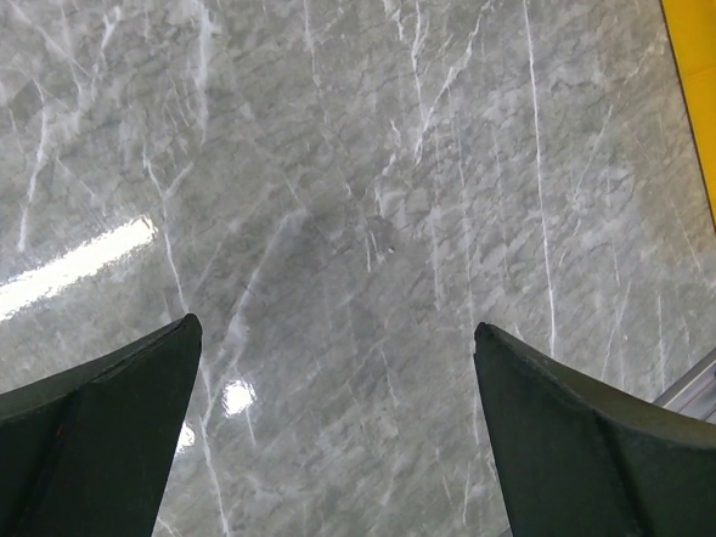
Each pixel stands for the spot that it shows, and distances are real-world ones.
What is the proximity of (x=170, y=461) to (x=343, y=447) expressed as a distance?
0.229 metres

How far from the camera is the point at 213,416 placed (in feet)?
1.009

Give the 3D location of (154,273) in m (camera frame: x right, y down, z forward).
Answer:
(-0.126, 0.003, 0.294)

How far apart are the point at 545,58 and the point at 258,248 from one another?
0.923 ft

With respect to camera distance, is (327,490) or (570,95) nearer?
(327,490)

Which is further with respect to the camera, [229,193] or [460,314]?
[460,314]

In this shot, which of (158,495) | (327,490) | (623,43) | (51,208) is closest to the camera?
(158,495)

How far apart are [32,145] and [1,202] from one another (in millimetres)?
37

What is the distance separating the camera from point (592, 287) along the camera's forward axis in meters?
0.413

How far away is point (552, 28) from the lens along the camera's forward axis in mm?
392

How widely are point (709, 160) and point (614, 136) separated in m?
0.108

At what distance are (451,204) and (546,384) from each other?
0.281m

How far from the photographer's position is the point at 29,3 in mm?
267

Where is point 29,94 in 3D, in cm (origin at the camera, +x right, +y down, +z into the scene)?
(-18.7, -9.9, 26.8)

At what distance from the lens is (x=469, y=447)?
1.228 feet

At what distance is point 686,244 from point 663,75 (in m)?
0.159

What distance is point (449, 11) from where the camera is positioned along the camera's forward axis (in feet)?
1.177

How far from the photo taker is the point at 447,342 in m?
0.364

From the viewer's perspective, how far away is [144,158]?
0.290 m

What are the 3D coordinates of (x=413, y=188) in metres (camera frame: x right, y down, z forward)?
(0.041, -0.059, 0.353)

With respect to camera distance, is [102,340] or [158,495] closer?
[158,495]

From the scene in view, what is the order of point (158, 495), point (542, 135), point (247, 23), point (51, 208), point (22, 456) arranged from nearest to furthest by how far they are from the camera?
point (22, 456) < point (158, 495) < point (51, 208) < point (247, 23) < point (542, 135)

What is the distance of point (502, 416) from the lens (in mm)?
119
